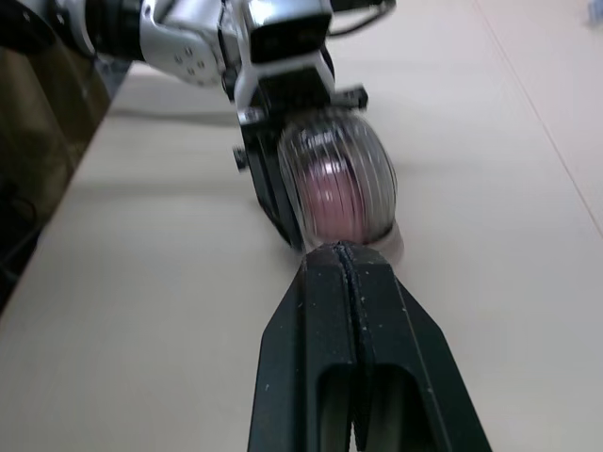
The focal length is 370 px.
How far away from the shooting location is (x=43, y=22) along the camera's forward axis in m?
0.274

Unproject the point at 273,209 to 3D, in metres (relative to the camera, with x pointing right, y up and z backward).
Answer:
(-0.015, 0.009, -0.185)

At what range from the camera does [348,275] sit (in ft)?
0.241

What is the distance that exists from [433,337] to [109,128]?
0.335 m

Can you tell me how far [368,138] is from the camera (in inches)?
6.71

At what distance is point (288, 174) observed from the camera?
0.169 metres

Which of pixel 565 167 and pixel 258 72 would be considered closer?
pixel 258 72

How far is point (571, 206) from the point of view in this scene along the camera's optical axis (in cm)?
25.7

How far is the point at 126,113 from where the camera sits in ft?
1.074

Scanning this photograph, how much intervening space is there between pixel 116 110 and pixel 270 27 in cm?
22.6

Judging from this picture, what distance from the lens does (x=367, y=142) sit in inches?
6.63

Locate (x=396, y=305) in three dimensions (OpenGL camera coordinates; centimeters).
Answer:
(1.7, -1.4, -6.6)

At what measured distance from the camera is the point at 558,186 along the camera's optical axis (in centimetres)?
26.8

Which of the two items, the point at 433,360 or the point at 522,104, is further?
the point at 522,104

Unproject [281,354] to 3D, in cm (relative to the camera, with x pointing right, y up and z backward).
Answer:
(-0.4, -2.1, -6.1)

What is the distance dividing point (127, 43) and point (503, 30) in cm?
39.4

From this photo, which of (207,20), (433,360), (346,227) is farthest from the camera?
(207,20)

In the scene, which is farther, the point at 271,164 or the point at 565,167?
the point at 565,167

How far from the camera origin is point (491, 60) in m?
0.372

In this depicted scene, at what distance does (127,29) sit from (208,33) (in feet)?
0.221

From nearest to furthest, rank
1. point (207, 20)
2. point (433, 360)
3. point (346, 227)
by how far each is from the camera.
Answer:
1. point (433, 360)
2. point (346, 227)
3. point (207, 20)

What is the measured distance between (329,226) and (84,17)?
0.844 feet

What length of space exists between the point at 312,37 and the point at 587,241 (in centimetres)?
21.8
